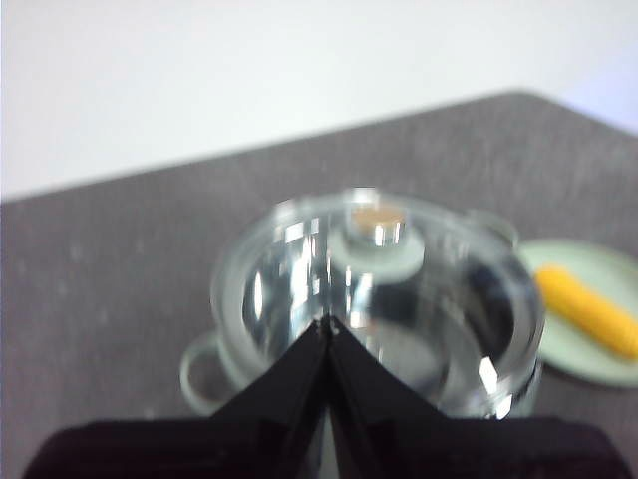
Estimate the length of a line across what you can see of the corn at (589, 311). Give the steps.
Actual span ≈ 3.9 cm
Edges: (579, 326), (600, 296)
Span in the image = √((600 - 579)² + (326 - 296)²) = 37 px
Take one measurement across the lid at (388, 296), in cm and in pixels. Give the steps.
Actual span ≈ 24.0 cm
Edges: (219, 269), (541, 322)
Span in the image = √((541 - 219)² + (322 - 269)²) = 326 px
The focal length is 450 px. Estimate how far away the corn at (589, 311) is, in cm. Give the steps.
Distance from the camera = focal length × actual span / span in the image = 450 × 3.9 / 37 = 47.4 cm
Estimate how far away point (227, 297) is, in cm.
34.0
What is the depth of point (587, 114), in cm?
90.8
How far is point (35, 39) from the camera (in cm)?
60.6
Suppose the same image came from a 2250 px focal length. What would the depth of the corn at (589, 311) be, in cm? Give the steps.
Distance from the camera = focal length × actual span / span in the image = 2250 × 3.9 / 37 = 237.2 cm
